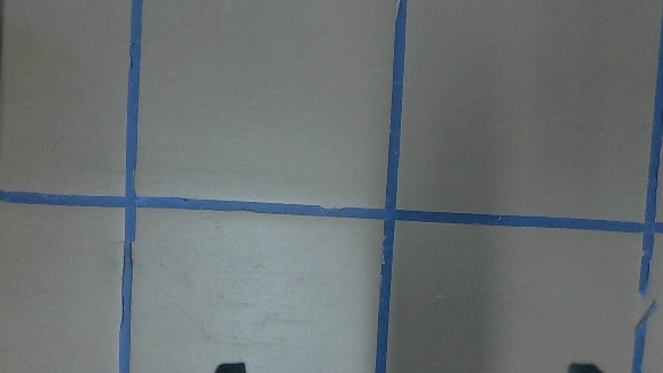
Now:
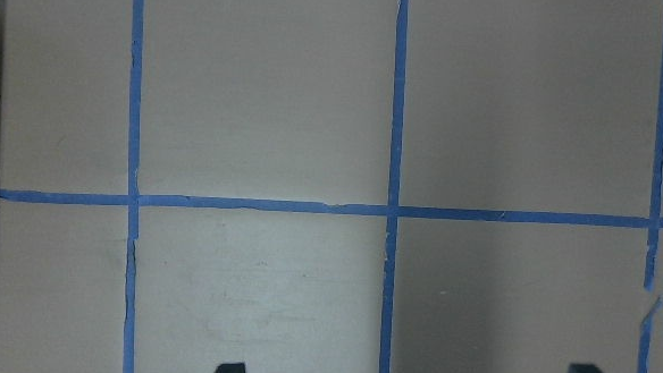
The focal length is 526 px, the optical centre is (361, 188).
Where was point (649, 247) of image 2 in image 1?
[645, 252]
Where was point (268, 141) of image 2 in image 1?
[266, 143]
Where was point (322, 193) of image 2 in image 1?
[320, 196]
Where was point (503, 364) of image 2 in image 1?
[499, 368]
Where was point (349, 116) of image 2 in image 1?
[347, 119]
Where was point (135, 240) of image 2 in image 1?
[132, 242]
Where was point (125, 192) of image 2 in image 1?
[122, 193]
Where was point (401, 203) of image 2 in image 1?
[398, 206]
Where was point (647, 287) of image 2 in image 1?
[642, 291]
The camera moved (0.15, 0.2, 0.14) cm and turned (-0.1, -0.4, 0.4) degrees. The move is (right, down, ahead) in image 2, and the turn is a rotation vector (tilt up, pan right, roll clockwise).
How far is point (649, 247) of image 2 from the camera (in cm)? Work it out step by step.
In image 1: (645, 252)
Lens distortion: small
Corrected for the turn = (645, 252) rotated by (0.1, 0.4, -0.4) degrees = (650, 249)
Disparity in y = 249 - 247 = 2 px, too small to triangulate
Depth ≈ 48.5 cm
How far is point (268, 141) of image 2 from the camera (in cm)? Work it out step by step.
In image 1: (266, 143)
Lens distortion: small
Corrected for the turn = (266, 143) rotated by (0.1, 0.4, -0.4) degrees = (269, 143)
Disparity in y = 143 - 141 = 2 px, too small to triangulate
Depth ≈ 48.4 cm
